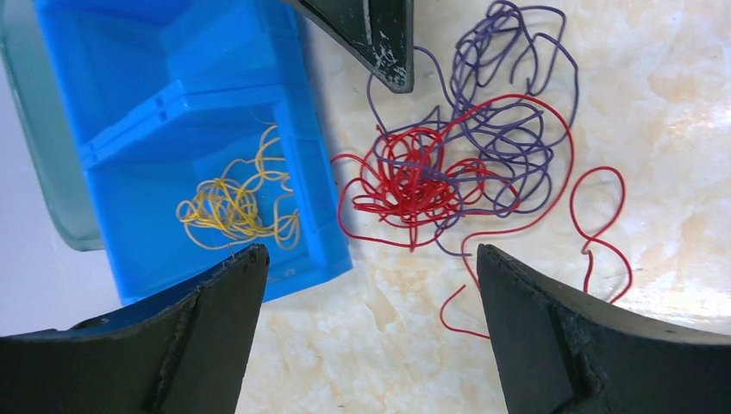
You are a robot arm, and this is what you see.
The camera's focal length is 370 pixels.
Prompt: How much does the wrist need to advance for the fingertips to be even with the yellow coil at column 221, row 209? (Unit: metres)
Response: 0.156 metres

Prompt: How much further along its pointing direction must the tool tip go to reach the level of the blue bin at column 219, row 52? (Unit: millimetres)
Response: 288 millimetres

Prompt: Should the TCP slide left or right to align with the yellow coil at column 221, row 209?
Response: Left

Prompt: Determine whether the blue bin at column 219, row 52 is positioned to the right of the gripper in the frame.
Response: No

